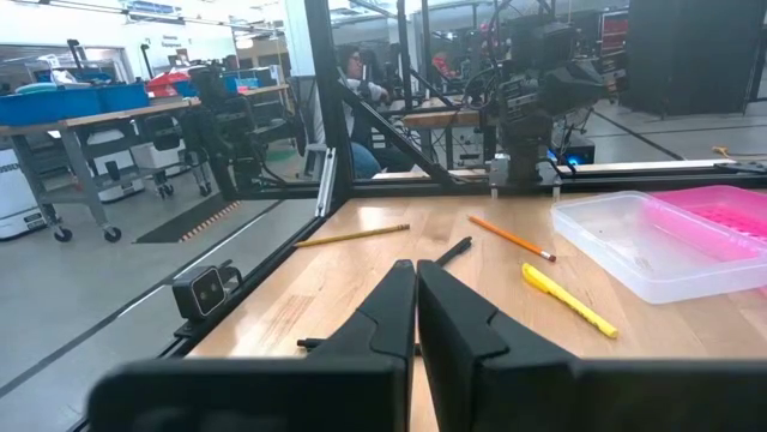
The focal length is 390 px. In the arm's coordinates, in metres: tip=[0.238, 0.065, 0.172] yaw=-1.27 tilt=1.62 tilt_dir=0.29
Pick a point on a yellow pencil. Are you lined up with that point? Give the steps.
Yellow pencil: pixel (536, 277)
Spot straight below the gripper: below the picture
Gap right in the picture ≈ 0.143 m
Gap up in the picture ≈ 0.291 m
Picture right, in the arm's axes = (cos(yaw), sin(yaw)) = (cos(-1.27), sin(-1.27)) = (0.296, -0.955)
Picture up, in the arm's axes = (-sin(yaw), cos(yaw)) = (0.955, 0.296)
Move = gap right * picture right + gap up * picture up = 0.143 * (0.296, -0.955) + 0.291 * (0.955, 0.296) = (0.320, -0.050) m
Target = tip + move = (0.238, 0.065) + (0.320, -0.050) = (0.558, 0.015) m
Length of the move = sqrt(0.320^2 + (-0.050)^2) = 0.324 m
Lined up (within 0.02 m)? 0.324 >= 0.02, so no
